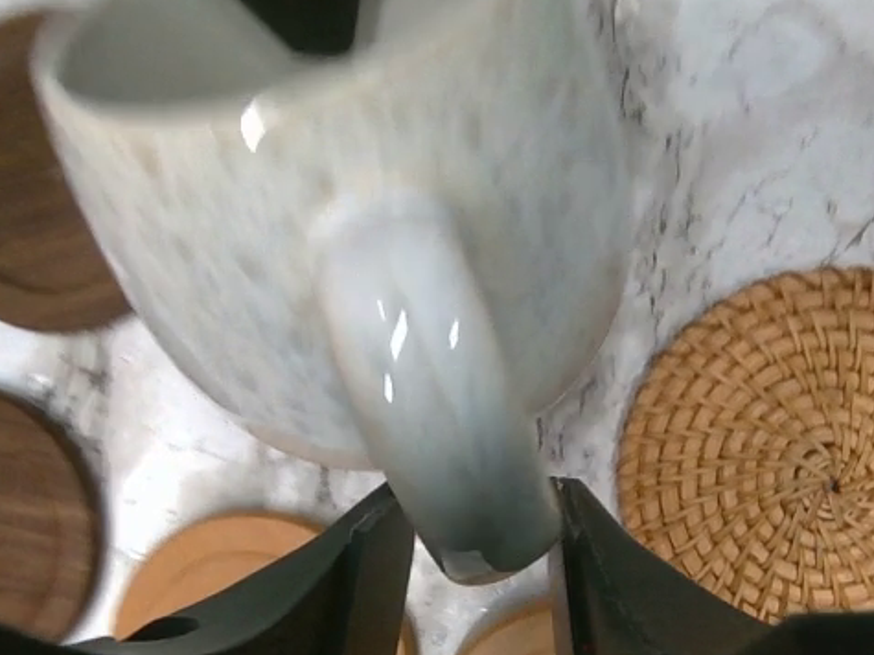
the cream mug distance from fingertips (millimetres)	74
